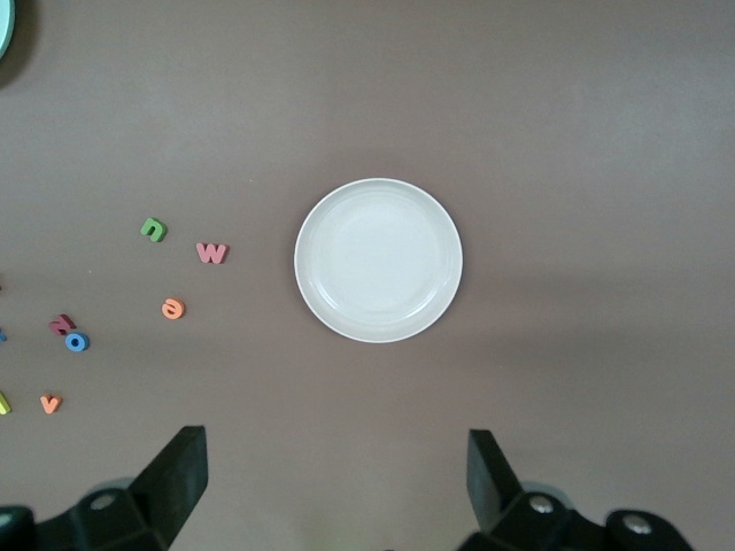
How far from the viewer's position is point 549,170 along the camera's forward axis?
52.5 centimetres

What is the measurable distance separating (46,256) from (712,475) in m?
0.93

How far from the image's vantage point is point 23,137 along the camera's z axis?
1.734 ft

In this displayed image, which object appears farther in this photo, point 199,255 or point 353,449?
point 353,449

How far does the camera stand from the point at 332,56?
0.50m

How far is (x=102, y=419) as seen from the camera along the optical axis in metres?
0.61

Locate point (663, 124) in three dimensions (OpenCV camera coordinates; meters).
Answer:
(0.340, -0.178, 0.512)

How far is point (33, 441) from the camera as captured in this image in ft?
2.02

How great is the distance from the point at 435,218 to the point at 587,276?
0.21 meters

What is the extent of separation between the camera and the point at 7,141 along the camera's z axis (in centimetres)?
53.0

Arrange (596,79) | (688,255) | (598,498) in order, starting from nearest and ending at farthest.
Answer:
(596,79), (688,255), (598,498)

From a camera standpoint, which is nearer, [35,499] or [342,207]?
[342,207]

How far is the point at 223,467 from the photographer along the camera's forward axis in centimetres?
61.9

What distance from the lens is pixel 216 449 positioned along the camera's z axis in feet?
2.01

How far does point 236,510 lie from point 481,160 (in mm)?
584

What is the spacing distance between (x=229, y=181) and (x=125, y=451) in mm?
407

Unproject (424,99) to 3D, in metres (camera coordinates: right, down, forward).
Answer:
(0.062, -0.205, 0.511)

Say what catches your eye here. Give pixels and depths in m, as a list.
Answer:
- empty beige plate (379, 261): 0.547 m
